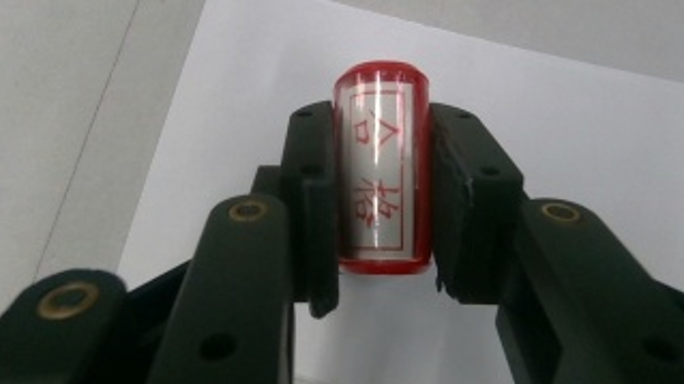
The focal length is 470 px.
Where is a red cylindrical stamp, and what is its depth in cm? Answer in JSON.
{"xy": [382, 86], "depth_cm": 10.4}
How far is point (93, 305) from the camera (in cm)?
6.1
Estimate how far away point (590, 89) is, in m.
0.134
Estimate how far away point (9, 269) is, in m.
0.136
